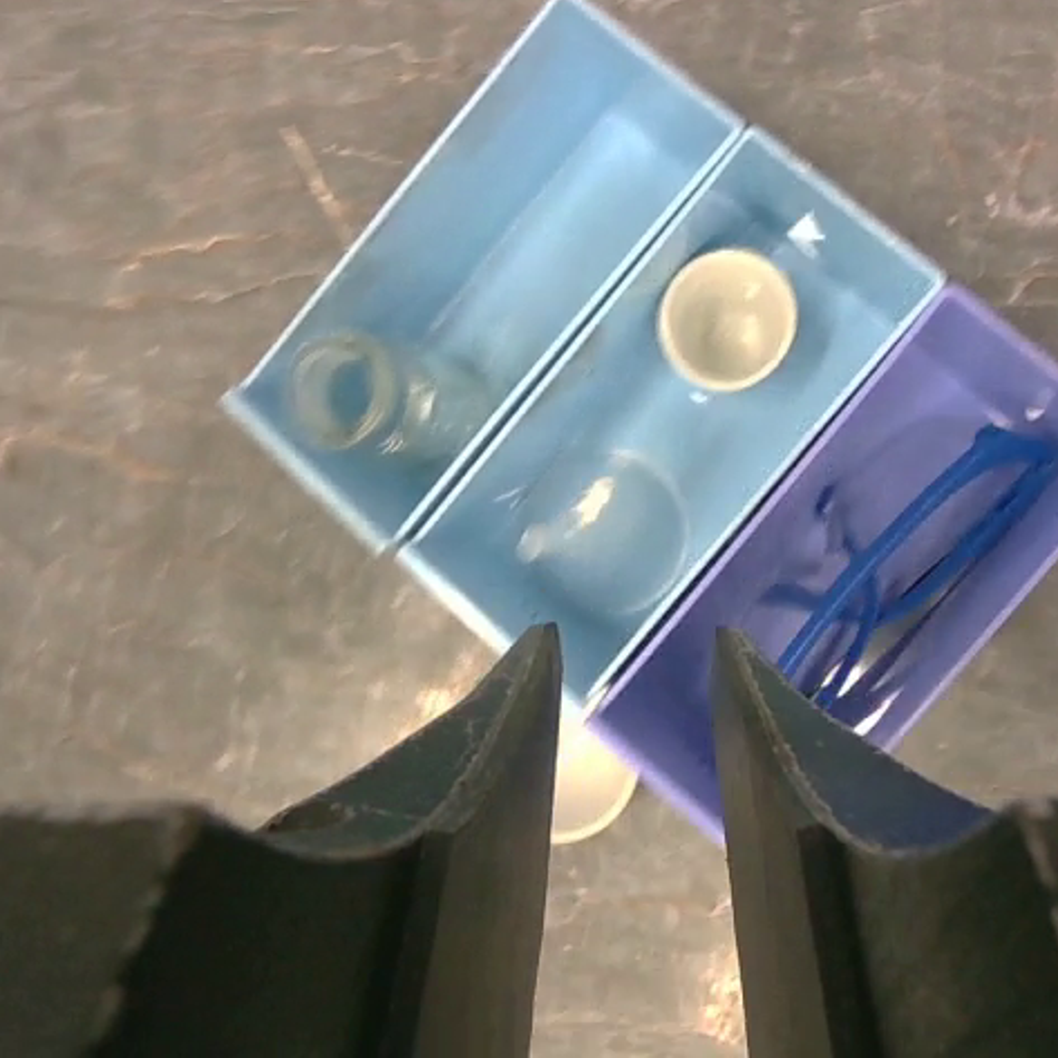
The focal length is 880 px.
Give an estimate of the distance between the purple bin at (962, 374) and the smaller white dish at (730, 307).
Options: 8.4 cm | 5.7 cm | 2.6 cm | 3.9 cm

8.4 cm

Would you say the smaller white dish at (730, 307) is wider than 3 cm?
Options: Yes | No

Yes

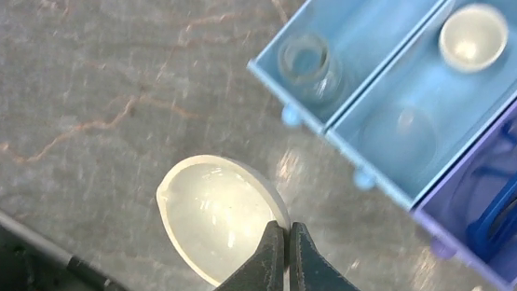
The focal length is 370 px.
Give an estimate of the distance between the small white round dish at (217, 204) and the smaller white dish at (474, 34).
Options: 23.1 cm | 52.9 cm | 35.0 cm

23.1 cm

